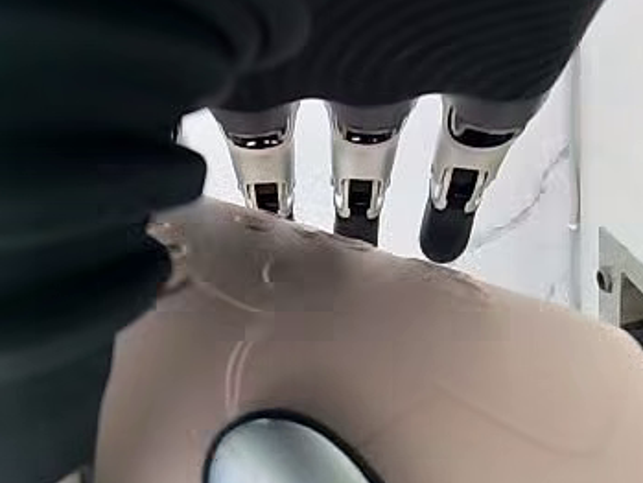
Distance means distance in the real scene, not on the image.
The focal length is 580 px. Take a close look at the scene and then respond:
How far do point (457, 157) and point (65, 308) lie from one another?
0.112m

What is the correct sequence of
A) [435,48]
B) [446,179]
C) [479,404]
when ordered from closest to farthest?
[435,48] < [479,404] < [446,179]

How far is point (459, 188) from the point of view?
0.529 feet

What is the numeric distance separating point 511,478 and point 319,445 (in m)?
0.035

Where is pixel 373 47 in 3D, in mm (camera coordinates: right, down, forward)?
(6, -23, 76)

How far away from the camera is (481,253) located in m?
0.756

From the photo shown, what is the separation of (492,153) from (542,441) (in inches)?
2.81

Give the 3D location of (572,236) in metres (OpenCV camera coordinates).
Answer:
(0.308, -0.003, 0.734)

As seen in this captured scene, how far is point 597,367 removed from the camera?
0.103m

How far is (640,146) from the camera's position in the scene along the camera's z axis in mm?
531

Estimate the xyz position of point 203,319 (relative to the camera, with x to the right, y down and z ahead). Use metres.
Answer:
(-0.017, 0.011, 0.083)

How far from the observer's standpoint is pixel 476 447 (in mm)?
95

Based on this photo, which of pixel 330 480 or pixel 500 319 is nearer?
pixel 330 480

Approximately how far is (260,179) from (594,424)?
9.9 cm

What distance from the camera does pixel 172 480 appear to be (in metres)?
0.083

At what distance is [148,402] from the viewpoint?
0.082 meters

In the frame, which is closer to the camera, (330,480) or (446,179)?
(330,480)

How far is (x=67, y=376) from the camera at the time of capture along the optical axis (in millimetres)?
59

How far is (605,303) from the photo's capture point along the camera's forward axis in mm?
650

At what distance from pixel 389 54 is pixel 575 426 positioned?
0.069m

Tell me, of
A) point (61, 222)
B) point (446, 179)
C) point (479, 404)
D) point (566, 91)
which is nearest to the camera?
point (61, 222)

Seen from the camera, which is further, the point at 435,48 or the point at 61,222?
the point at 435,48
